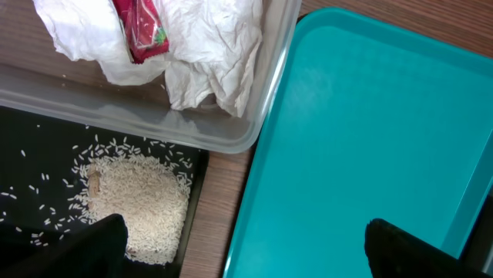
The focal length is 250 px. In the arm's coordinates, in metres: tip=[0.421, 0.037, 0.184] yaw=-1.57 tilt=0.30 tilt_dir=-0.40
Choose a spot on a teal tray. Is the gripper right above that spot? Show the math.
Teal tray: pixel (375, 147)
Where the gripper would land: (225, 140)
Offset right in the picture ≈ 0.178 m
Offset up in the picture ≈ -0.011 m
Picture right, in the arm's axes = (cos(yaw), sin(yaw)) = (cos(-1.57), sin(-1.57)) = (0.001, -1.000)
Picture up, in the arm's axes = (-sin(yaw), cos(yaw)) = (1.000, 0.001)
Move = offset right · picture right + offset up · picture up = 0.178 · (0.001, -1.000) + (-0.011) · (1.000, 0.001) = (-0.011, -0.178) m
New position = tip + move = (0.421, 0.037) + (-0.011, -0.178) = (0.410, -0.141) m
Distance to move = √((-0.011)² + (-0.178)²) = 0.178 m
Lined up (within 0.02 m)? 0.178 ≥ 0.02, so no
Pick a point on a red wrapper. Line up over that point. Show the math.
Red wrapper: pixel (148, 43)
Where the gripper would land: (225, 140)
Offset right in the picture ≈ -0.069 m
Offset up in the picture ≈ 0.093 m
Picture right, in the arm's axes = (cos(yaw), sin(yaw)) = (cos(-1.57), sin(-1.57)) = (0.001, -1.000)
Picture up, in the arm's axes = (-sin(yaw), cos(yaw)) = (1.000, 0.001)
Move = offset right · picture right + offset up · picture up = -0.069 · (0.001, -1.000) + 0.093 · (1.000, 0.001) = (0.093, 0.069) m
New position = tip + move = (0.421, 0.037) + (0.093, 0.069) = (0.514, 0.106) m
Distance to move = √(0.093² + 0.069²) = 0.116 m
Already lined up (within 0.02 m)? 0.116 ≥ 0.02, so no
